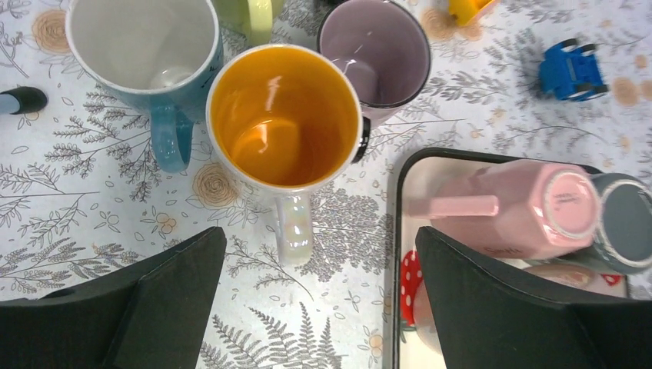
Q: After turning the image a quarter turn clockwise, would the pink mug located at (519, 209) sit above or below the handle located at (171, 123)?
A: below
Q: Which arrow key, right or left, moves a cursor on this image from the pink mug toward the handle?
A: left
